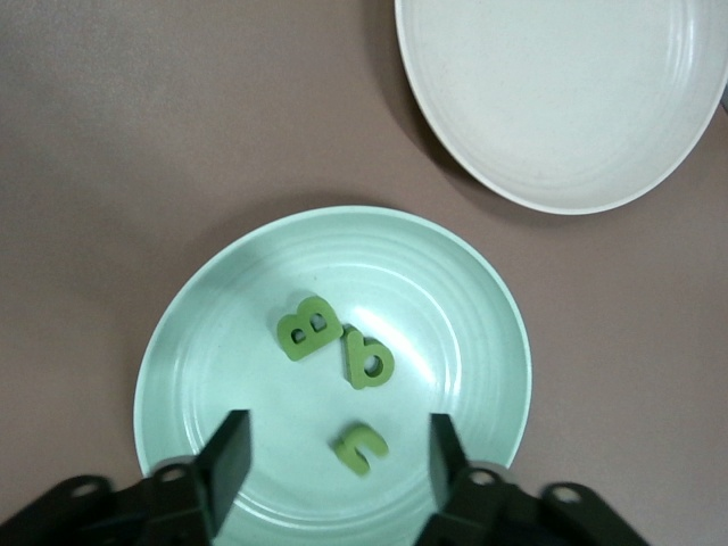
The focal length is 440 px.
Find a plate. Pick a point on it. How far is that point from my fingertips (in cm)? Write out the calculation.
Where the fingertips would meet: at (339, 444), depth: about 16.4 cm
Plate: at (400, 279), depth: about 23.0 cm
Ahead = object depth - fingertip depth = 23.0 - 16.4 = 6.6 cm
Right of the fingertips: about 2.8 cm
Down from the fingertips: about -6.2 cm
Total distance = sqrt(ahead^2 + right^2 + down^2) = sqrt(6.6^2 + 2.8^2 + (-6.2)^2) = 9.5 cm
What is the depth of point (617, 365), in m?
0.289
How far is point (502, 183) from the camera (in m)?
0.227
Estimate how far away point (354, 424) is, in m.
0.239
